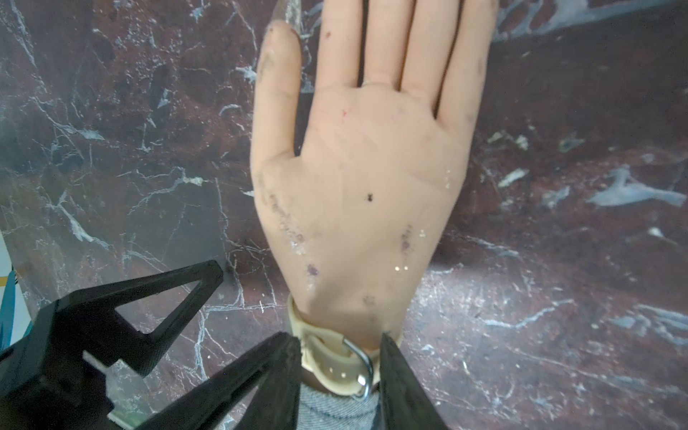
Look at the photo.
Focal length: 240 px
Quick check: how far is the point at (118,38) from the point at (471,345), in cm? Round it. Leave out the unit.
30
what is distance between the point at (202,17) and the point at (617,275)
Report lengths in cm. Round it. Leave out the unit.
24
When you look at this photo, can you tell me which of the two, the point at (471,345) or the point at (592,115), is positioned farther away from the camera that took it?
point at (471,345)
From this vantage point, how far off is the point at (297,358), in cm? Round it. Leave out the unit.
9
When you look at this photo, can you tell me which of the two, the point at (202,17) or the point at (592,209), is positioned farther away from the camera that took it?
point at (202,17)
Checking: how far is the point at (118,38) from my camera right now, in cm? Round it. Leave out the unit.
18
